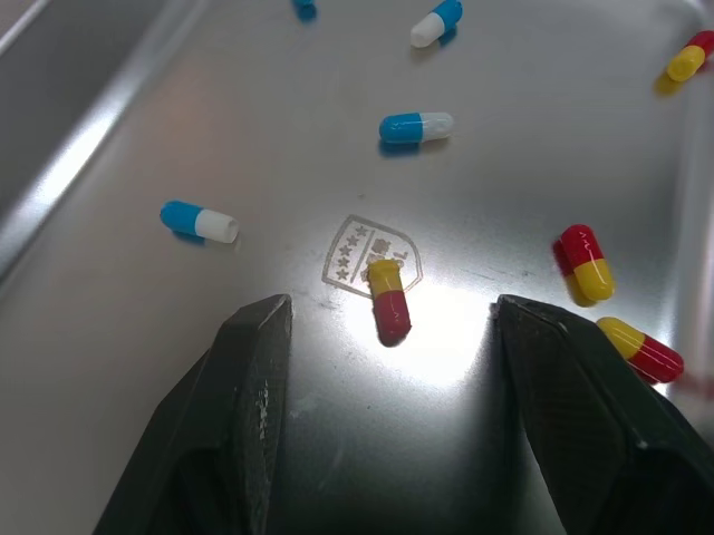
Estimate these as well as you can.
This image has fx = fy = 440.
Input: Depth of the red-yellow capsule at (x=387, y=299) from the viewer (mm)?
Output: 105
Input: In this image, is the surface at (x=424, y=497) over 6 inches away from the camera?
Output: no
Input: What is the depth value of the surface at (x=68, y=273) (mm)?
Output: 107
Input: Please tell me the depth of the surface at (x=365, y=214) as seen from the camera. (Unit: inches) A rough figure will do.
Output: 5
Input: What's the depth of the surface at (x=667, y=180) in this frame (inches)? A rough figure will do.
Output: 5
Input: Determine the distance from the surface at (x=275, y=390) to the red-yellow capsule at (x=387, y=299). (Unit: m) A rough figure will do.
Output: 0.03
